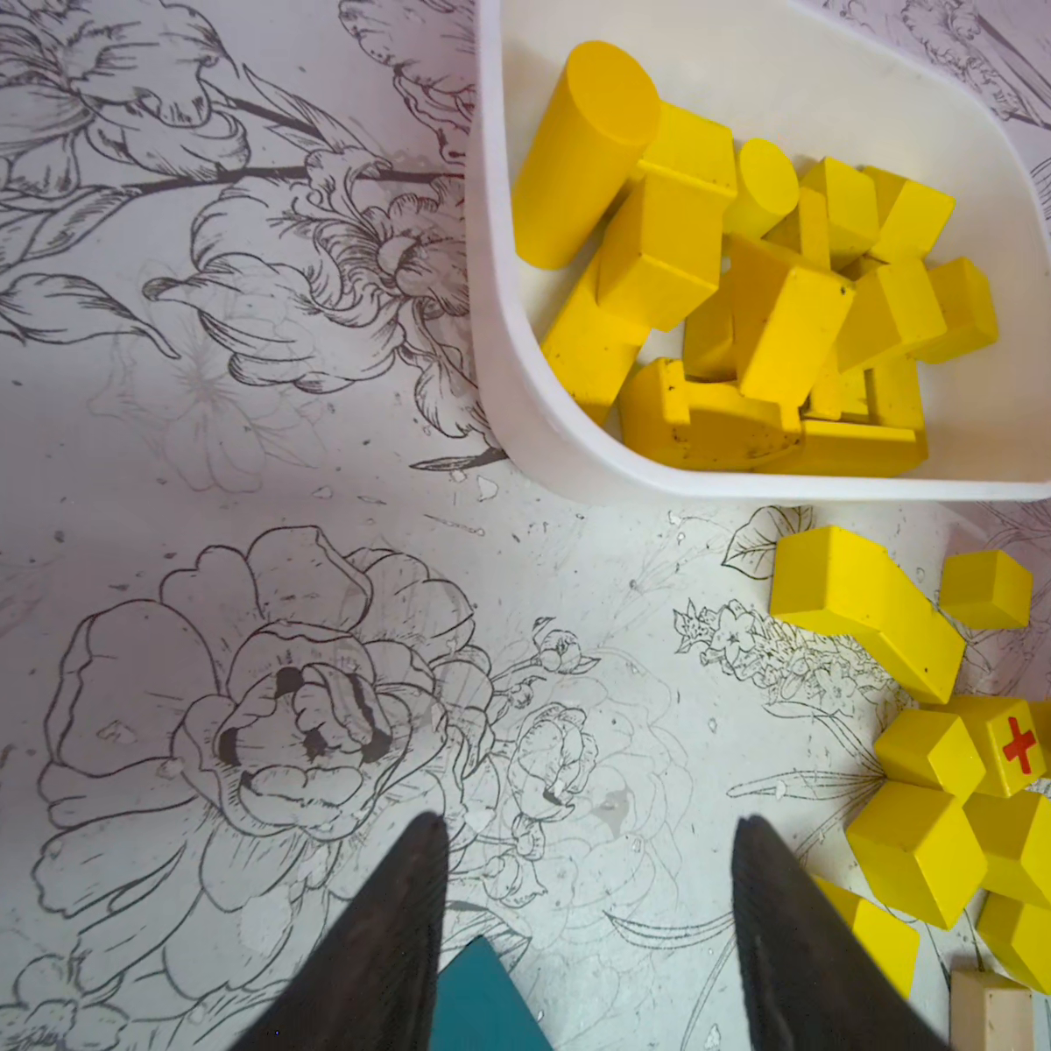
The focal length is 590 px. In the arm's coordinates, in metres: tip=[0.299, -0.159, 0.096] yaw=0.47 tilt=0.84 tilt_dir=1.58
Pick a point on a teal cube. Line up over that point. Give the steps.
Teal cube: at (482, 1001)
Spot straight below the gripper: (462, 776)
Offset right in the picture: about 0.007 m
Offset up in the picture: about -0.053 m
Picture right, in the arm's axes = (cos(yaw), sin(yaw)) = (cos(0.47), sin(0.47)) = (0.892, 0.453)
Picture up, in the arm's axes = (-sin(yaw), cos(yaw)) = (-0.453, 0.892)
Move = offset right * picture right + offset up * picture up = 0.007 * (0.892, 0.453) + (-0.053) * (-0.453, 0.892) = (0.030, -0.044) m
Goal = tip + move = (0.299, -0.159) + (0.030, -0.044) = (0.329, -0.203) m
Distance to move = sqrt(0.030^2 + (-0.044)^2) = 0.053 m
Already lined up (within 0.02 m)? 0.053 >= 0.02, so no
